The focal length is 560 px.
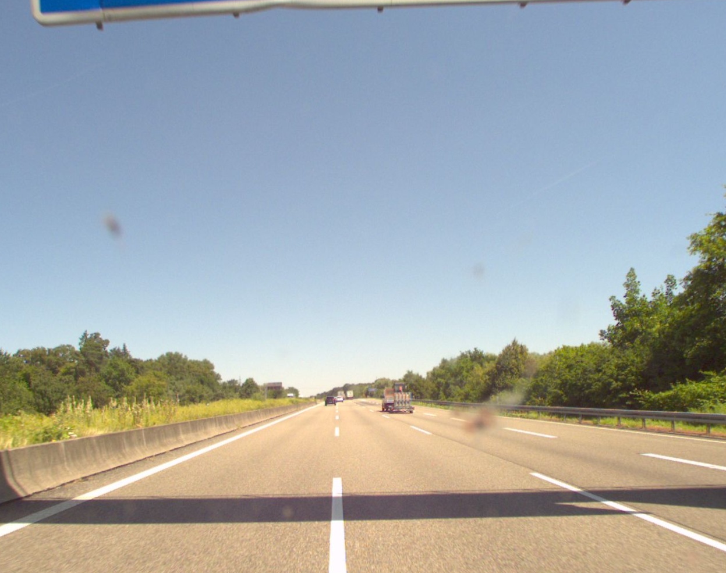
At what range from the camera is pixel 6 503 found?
760 centimetres

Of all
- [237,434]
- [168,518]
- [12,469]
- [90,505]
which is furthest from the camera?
[237,434]

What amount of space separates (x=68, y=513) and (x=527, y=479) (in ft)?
24.3

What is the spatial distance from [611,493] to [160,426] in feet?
39.8

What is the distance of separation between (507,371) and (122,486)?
5102 cm

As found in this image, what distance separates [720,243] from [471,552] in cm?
2738

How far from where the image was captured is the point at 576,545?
5.35 metres

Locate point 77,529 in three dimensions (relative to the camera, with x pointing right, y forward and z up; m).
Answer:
(-3.41, 6.19, -2.84)

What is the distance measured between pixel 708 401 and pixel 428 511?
68.9 ft

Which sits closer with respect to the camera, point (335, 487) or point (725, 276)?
point (335, 487)

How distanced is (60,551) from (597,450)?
13324 mm

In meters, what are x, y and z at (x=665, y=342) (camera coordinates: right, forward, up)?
(15.21, 29.14, -2.95)

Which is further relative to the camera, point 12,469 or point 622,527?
point 12,469

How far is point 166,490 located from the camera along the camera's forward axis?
9018mm

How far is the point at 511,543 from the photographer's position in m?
5.44

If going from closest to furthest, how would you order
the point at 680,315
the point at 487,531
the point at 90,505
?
the point at 487,531
the point at 90,505
the point at 680,315

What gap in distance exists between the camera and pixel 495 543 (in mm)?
5471

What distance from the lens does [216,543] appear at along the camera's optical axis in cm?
551

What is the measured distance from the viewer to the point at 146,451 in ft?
45.6

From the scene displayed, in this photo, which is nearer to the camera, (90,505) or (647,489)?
(90,505)

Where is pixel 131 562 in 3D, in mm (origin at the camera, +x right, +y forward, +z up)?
(-2185, 4867, -2547)

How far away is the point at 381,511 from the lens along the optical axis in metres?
7.03

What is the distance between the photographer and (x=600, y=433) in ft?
68.3
